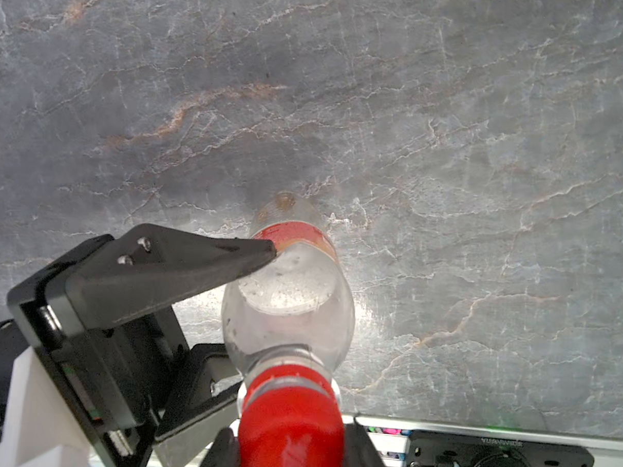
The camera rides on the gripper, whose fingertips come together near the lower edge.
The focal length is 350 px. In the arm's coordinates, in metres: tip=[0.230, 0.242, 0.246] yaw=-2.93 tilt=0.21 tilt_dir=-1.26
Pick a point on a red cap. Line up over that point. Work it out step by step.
Red cap: at (290, 460)
Spot straight below the gripper: (289, 449)
Offset right in the image ≈ 0.001 m
Offset up in the image ≈ 0.006 m (measured parallel to the ground, though from here the point appears below the landing spot)
Image right, in the arm's axes = (cos(yaw), sin(yaw)) = (cos(-2.93), sin(-2.93)) = (-0.978, -0.210)
Image up, in the arm's axes = (-sin(yaw), cos(yaw)) = (0.210, -0.978)
Move = offset right · image right + offset up · image up = 0.001 · (-0.978, -0.210) + 0.006 · (0.210, -0.978) = (0.000, -0.006) m
Goal = tip + move = (0.230, 0.242) + (0.000, -0.006) = (0.230, 0.236) m
Distance to move = √(0.000² + (-0.006)²) = 0.006 m
Lined up before moving (within 0.02 m)? 0.006 < 0.02, so yes
